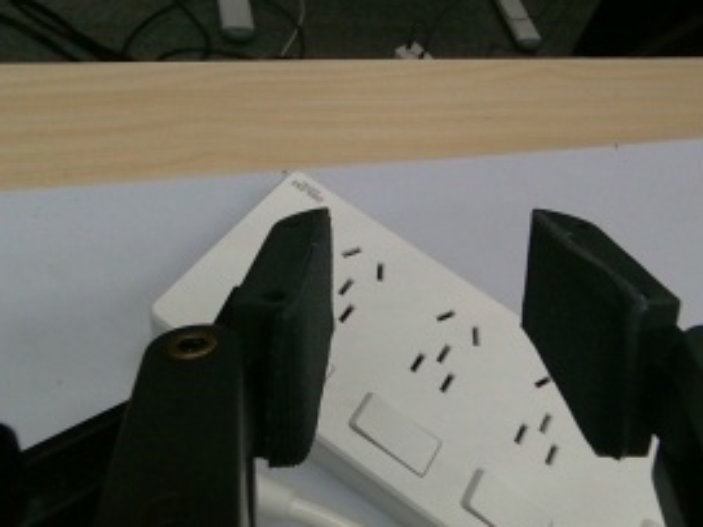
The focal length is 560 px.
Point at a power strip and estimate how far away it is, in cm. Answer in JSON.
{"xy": [448, 435], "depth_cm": 19.1}
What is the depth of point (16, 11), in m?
1.11
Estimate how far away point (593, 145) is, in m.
0.36
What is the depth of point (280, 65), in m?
0.33
